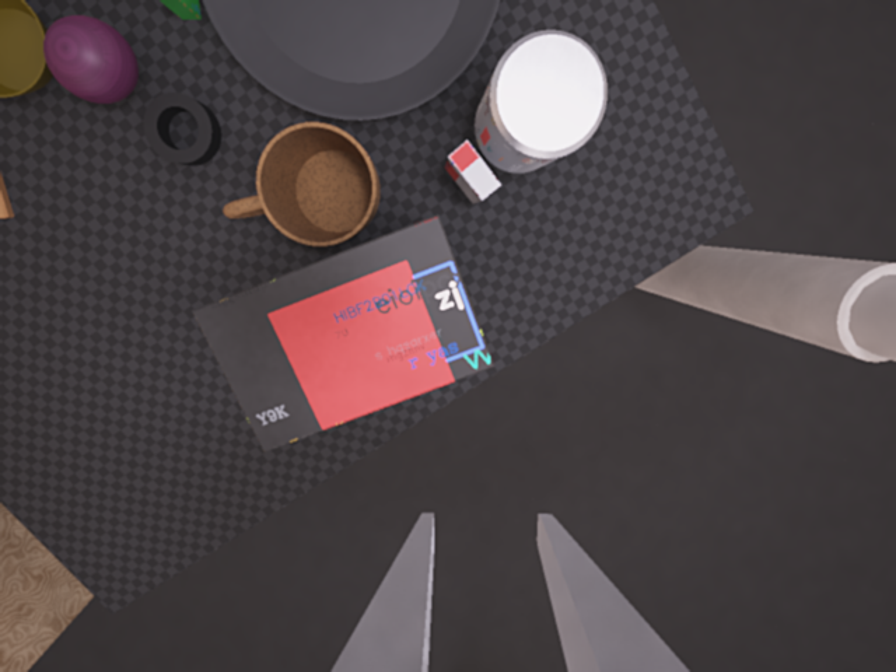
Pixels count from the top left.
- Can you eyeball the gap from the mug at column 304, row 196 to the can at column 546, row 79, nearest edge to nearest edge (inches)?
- 3.3 inches
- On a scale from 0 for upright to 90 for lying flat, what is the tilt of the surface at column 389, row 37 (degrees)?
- 90°
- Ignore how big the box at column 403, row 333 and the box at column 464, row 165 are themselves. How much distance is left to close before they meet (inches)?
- 1.3 inches
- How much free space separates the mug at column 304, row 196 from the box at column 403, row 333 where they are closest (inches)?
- 0.3 inches
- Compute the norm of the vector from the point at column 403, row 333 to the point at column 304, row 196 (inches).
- 9.7 inches
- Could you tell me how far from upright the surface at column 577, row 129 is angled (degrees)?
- 89°
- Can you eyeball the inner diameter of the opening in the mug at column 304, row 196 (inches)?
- 3.0 inches
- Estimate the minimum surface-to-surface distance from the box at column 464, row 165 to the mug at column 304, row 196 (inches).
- 2.1 inches
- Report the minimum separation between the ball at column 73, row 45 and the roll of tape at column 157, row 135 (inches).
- 0.6 inches
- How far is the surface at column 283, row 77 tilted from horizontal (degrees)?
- 23°
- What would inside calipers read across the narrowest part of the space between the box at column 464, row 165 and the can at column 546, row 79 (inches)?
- 0.5 inches
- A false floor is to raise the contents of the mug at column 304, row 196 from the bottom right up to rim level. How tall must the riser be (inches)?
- 2.9 inches
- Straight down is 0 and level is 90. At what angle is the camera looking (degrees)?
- 13°
